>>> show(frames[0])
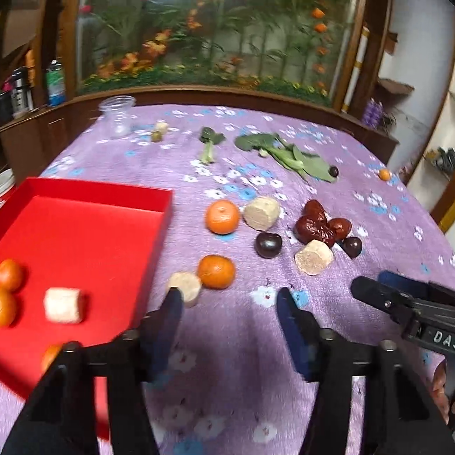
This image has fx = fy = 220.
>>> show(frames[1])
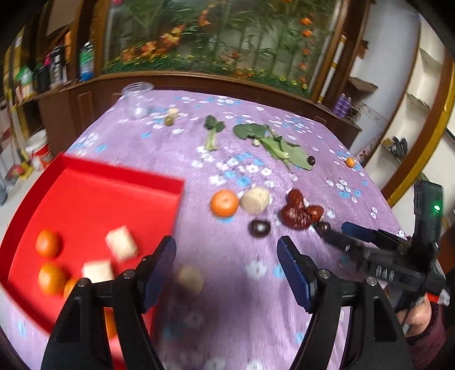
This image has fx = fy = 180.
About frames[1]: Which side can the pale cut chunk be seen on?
left

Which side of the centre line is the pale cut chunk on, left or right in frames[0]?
right

